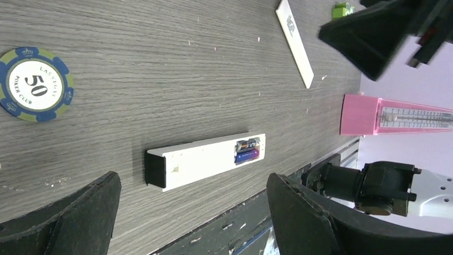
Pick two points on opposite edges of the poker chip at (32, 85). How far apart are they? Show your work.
True span ≈ 3.9 cm
Edges: (32, 47), (32, 121)
Apparent span = 121 - 47 = 74 px
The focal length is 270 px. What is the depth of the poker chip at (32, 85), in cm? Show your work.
Distance from the camera = focal length * true span / apparent span = 270 * 3.9 / 74 = 14.2 cm
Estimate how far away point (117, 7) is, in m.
0.18
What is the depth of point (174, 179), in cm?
20.6
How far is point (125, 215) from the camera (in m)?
0.20
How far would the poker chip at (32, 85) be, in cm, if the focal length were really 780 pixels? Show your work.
Distance from the camera = focal length * true span / apparent span = 780 * 3.9 / 74 = 41.1 cm
